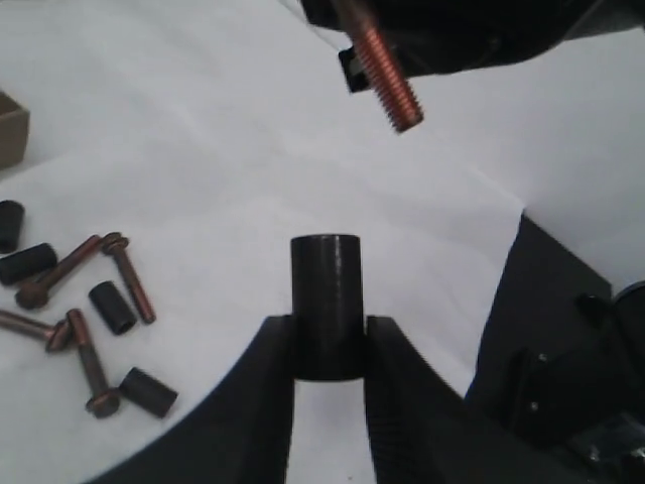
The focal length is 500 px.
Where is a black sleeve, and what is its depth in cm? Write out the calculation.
Pixel: (326, 288)
Opposite edges: (326, 234), (328, 380)
Size in the image = √((328 - 326)² + (380 - 234)²) = 146 px
True size ≈ 3.4 cm
Distance from the camera = focal length · true size / size in the image = 500 · 3.4 / 146 = 11.6 cm
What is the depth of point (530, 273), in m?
0.66
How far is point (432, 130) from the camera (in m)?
0.78
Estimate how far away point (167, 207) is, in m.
0.44
